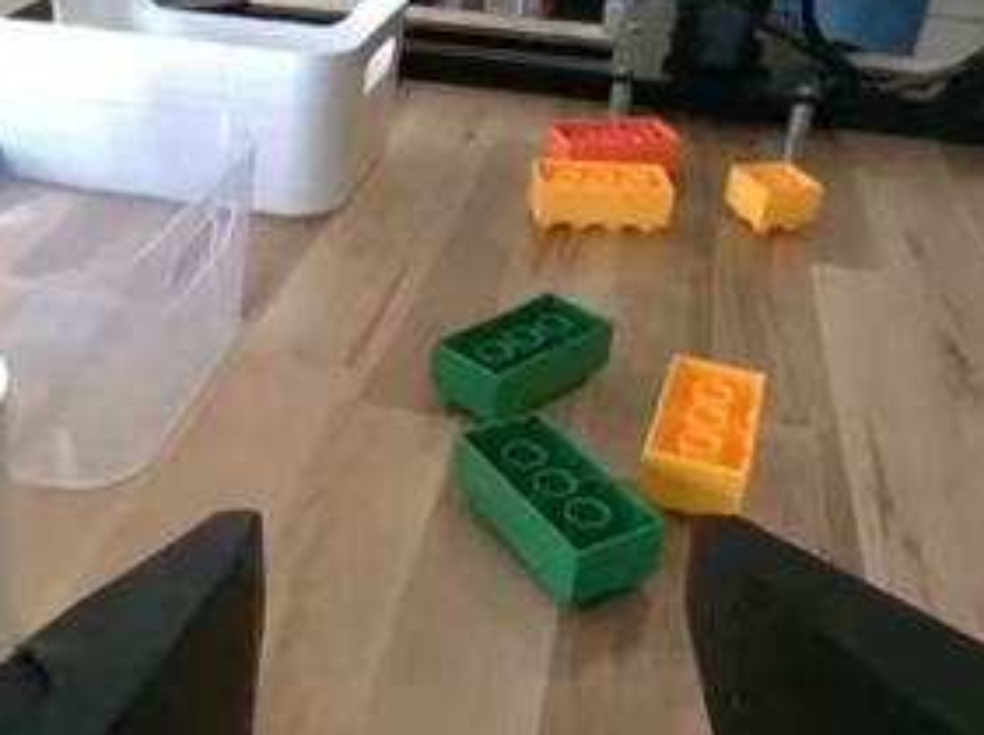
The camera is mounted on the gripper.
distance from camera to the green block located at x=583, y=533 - 13 inches.
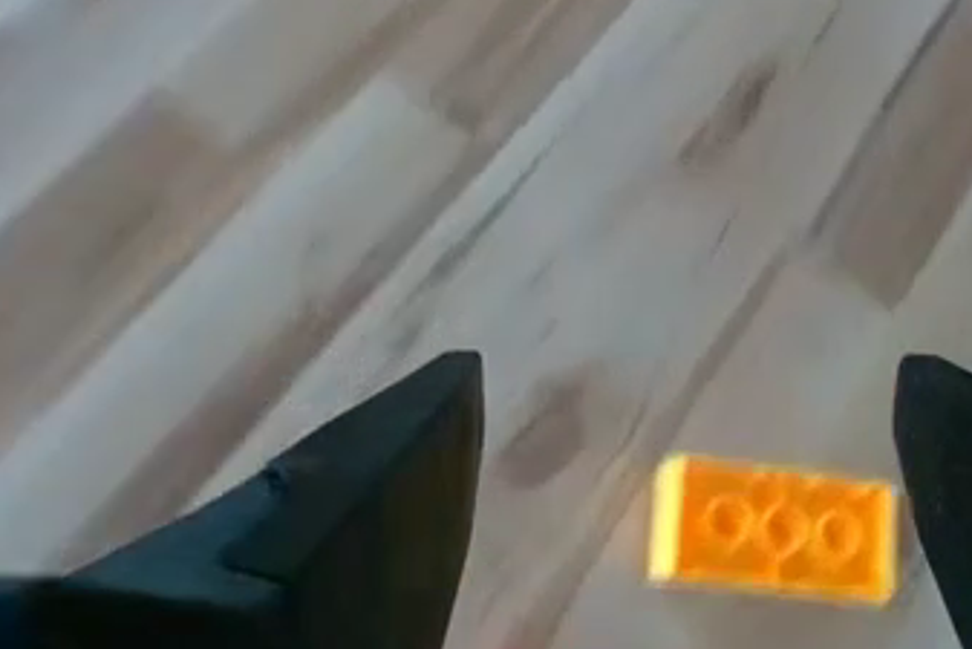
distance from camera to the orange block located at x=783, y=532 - 10 inches.
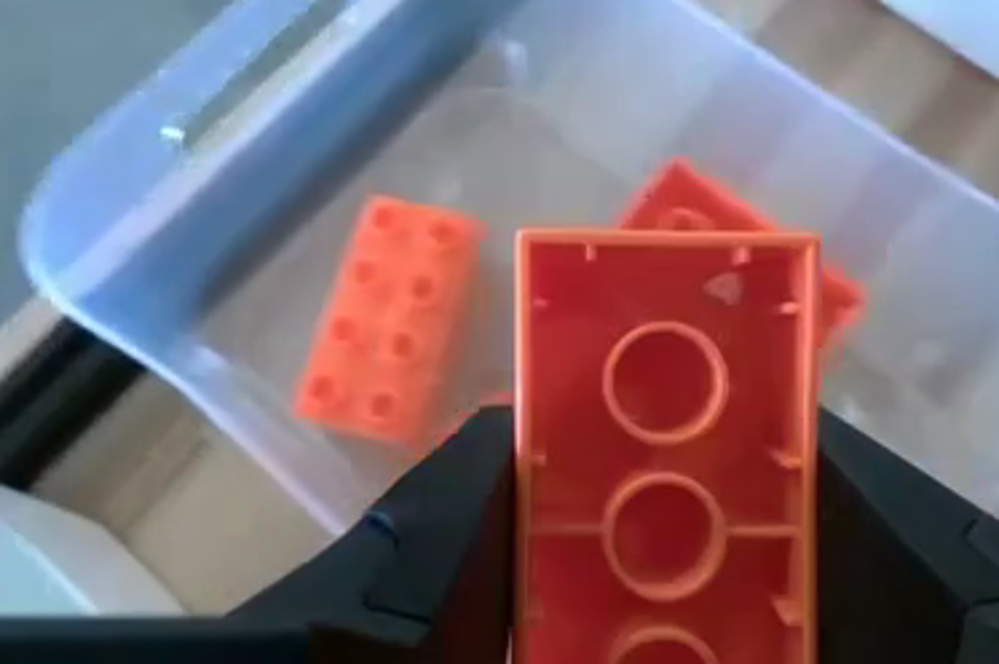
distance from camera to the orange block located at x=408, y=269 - 9 inches.
